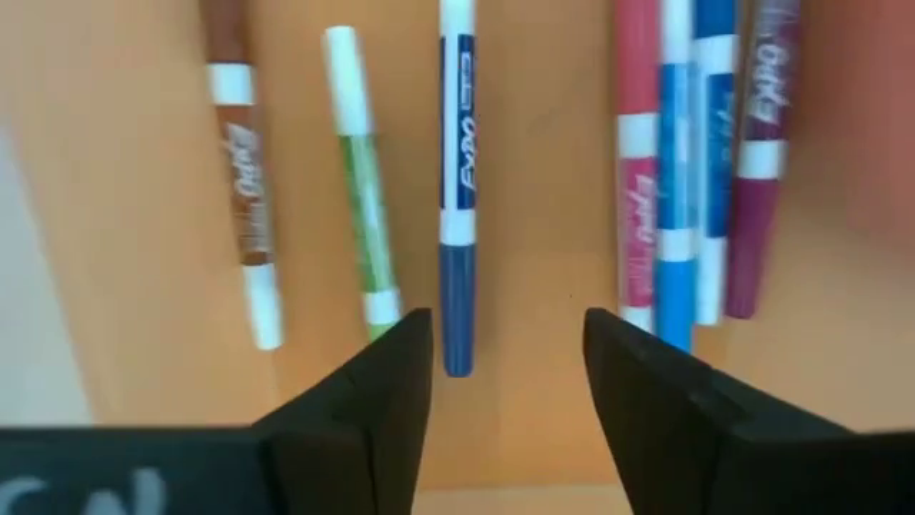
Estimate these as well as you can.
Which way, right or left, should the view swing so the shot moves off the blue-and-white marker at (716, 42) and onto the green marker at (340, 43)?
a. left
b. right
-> a
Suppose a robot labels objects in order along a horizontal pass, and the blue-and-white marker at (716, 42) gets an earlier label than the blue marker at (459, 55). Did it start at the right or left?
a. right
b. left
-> a
